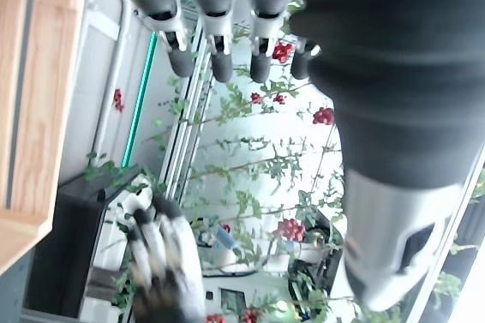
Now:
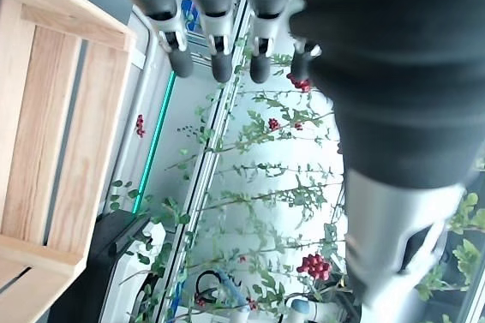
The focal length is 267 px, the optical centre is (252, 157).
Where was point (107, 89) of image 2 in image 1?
[56, 50]
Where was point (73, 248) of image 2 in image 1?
[37, 211]
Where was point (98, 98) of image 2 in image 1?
[47, 60]
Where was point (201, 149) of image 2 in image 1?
[176, 120]
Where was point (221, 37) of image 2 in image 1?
on the gripper
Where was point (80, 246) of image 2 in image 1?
[43, 208]
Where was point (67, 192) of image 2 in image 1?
[25, 156]
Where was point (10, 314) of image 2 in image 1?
out of view
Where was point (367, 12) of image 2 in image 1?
on the gripper
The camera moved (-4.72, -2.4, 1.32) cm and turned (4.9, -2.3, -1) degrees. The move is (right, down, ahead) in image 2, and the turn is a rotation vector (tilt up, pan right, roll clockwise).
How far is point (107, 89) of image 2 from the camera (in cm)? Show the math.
Match in image 1: (56, 50)
Lens distortion: small
Without the rotation = (56, 50) rotated by (-4.9, 2.3, 1) degrees = (79, 75)
Shift in x = 79 - 107 = -28 px
Pixels from centre = 79 - 252 = -173 px
Depth = (focal length × move right - pixels from centre × move ahead) / shift = (267 × (-4.72) - (-173) × 1.32) / (-28) = (-1260.24 - (-228.36)) / (-28) = -1031.88 / (-28) = 36.9 cm
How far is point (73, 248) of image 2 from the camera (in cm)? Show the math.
Match in image 1: (37, 211)
Lens distortion: small
Without the rotation = (37, 211) rotated by (-4.9, 2.3, 1) degrees = (49, 229)
Shift in x = 49 - 73 = -24 px
Pixels from centre = 49 - 252 = -203 px
Depth = (focal length × move right - pixels from centre × move ahead) / shift = (267 × (-4.72) - (-203) × 1.32) / (-24) = (-1260.24 - (-267.96)) / (-24) = -992.28 / (-24) = 41.3 cm
